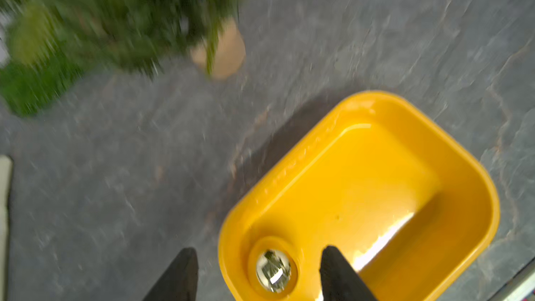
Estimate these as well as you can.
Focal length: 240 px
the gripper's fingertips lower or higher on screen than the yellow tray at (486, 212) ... lower
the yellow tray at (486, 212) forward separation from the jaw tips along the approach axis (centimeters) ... 9.1
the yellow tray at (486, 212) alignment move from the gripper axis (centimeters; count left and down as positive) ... (-20.2, 6.8)
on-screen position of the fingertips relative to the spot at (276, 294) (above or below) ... above
